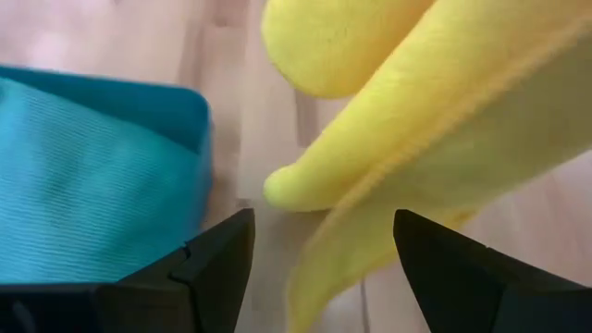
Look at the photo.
1. What is the fingertip distance to the teal towel located at <97, 176>? Use cm.
12.9
2. How far above or below the gripper's pointing line is the blue bin located at <167, 109> in the wrist camera image? Use cm. Positive means down.
-2.8
3. Where's the blue bin located at <167, 109> relative to the claw, left or right?
left
4. how far is the blue bin located at <167, 109> in front of gripper along the direction its pointing
Use cm.
8.1
